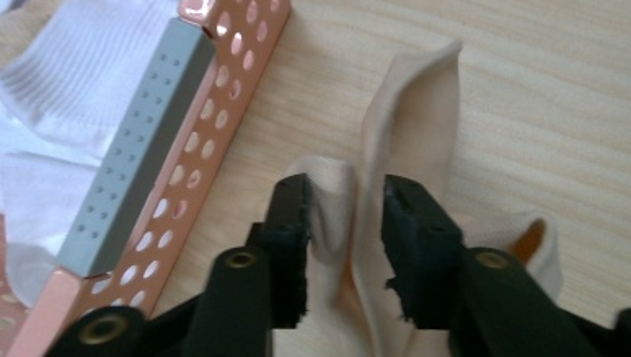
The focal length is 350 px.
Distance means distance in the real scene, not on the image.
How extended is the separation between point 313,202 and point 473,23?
0.403 ft

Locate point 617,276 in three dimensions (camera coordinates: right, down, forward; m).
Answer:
(0.126, 0.041, 0.147)

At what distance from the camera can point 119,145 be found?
0.099 metres

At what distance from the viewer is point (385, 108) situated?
0.493 feet

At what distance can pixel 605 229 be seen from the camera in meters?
0.150

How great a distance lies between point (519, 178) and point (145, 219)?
158mm

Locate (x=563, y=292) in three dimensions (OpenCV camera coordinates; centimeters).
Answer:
(10.6, 4.9, 15.0)

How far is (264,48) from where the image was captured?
0.563 ft

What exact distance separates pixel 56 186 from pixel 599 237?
25.2 centimetres

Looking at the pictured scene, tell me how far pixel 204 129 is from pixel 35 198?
10.0 cm

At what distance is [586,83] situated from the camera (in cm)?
15.8

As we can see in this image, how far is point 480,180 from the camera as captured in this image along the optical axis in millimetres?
161

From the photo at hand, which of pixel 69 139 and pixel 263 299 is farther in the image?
pixel 69 139

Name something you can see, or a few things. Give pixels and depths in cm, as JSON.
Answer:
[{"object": "beige sock", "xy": [413, 141], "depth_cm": 16.0}, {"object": "pink basket", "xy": [214, 141], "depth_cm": 16.1}, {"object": "table", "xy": [556, 85], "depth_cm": 16.0}]

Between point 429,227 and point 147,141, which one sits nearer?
point 429,227

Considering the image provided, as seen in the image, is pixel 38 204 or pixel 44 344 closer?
pixel 44 344

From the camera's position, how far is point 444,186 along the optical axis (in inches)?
6.36

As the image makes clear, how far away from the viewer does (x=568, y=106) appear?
15.8 centimetres
